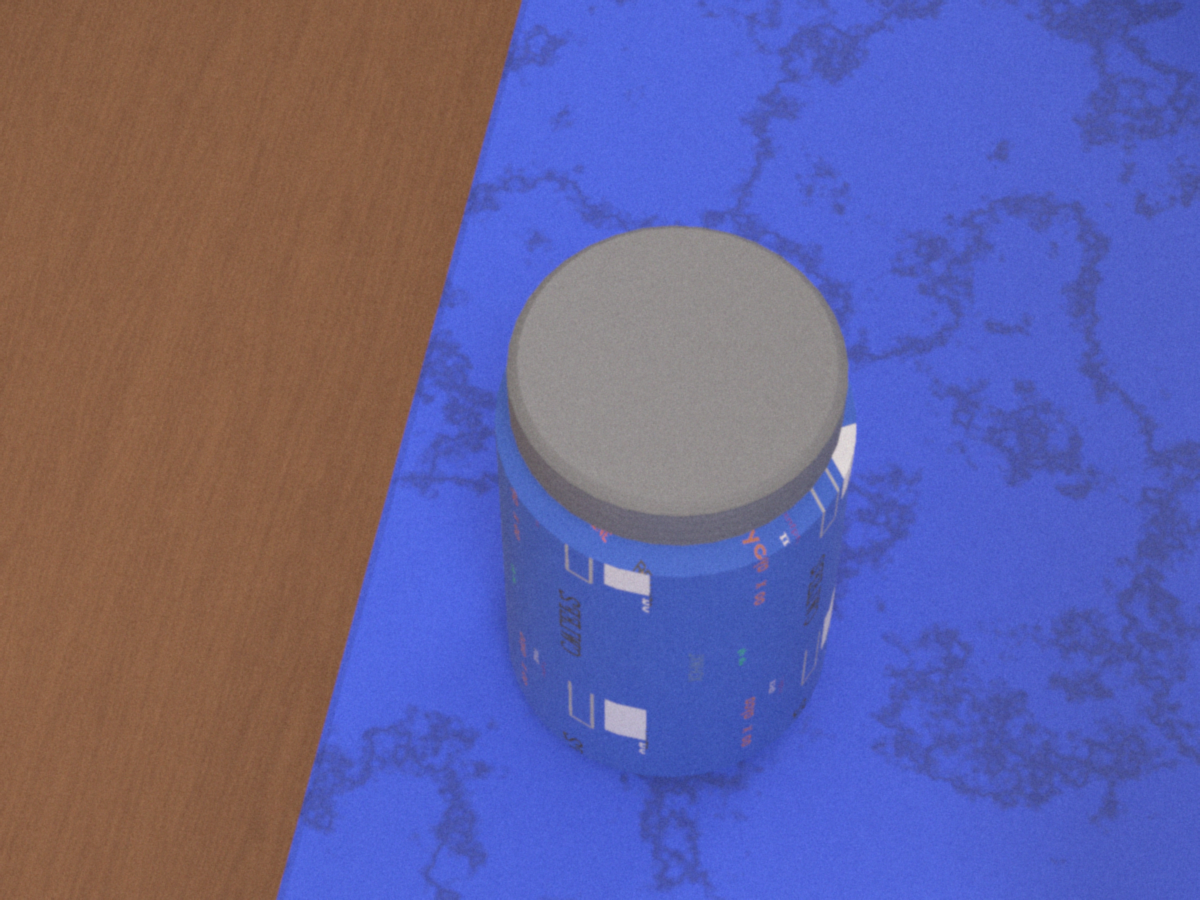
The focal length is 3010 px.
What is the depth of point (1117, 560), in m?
0.66
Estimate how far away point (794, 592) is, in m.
0.57
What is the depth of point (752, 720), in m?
0.61
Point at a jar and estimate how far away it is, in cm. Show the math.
Position in the image: (672, 497)
Edge pixels: (500, 501), (846, 501)
Size in pixels = 846 − 500 = 346 px
Real size ≈ 6.5 cm
Depth = focal length × real size ÷ size in pixels = 3010 × 6.5 ÷ 346 = 56.5 cm
